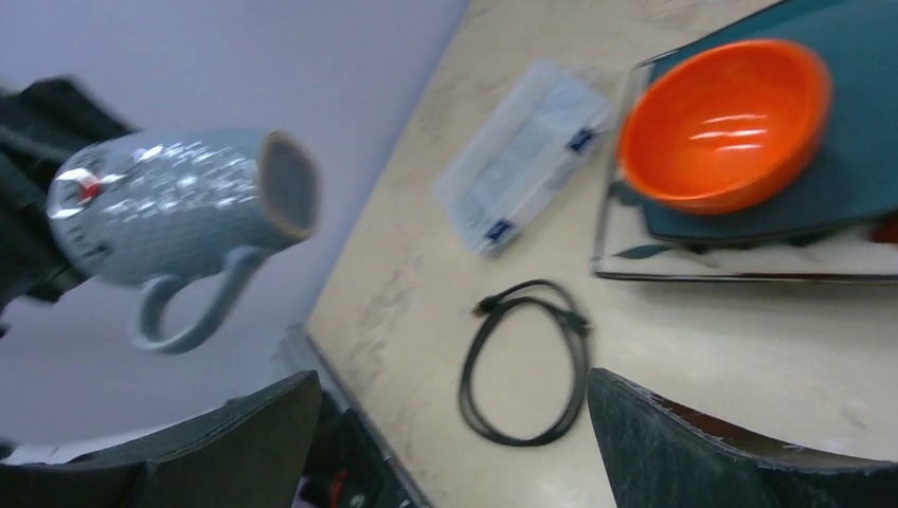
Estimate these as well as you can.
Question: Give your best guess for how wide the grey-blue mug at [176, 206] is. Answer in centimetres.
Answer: 9.7 cm

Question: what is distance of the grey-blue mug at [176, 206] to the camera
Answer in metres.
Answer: 0.170 m

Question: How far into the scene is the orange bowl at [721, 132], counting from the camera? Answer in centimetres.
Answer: 29.6 cm

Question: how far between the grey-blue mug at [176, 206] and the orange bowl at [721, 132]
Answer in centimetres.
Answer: 31.1 cm

